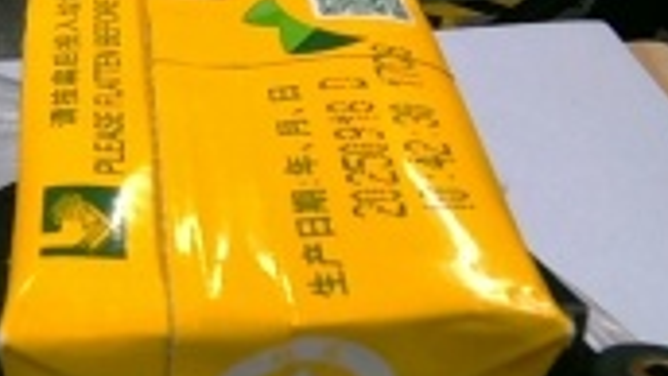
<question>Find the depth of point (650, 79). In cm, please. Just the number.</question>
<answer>49.8</answer>
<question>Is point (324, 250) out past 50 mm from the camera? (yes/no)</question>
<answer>yes</answer>
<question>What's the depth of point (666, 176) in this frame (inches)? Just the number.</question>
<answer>17.6</answer>
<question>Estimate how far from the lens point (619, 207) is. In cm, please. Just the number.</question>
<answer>42.6</answer>
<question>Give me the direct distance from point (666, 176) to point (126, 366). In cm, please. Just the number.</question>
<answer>42.5</answer>
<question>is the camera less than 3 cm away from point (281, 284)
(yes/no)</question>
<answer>no</answer>
